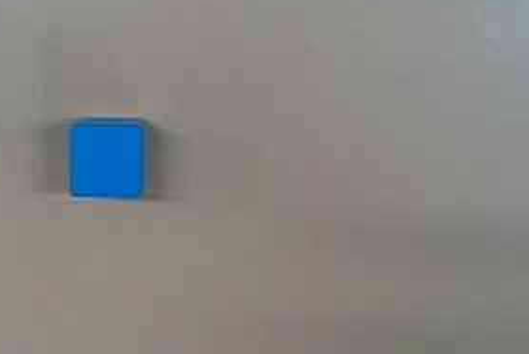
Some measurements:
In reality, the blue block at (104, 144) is 0.051 meters wide.
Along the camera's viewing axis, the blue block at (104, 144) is 0.494 meters out.
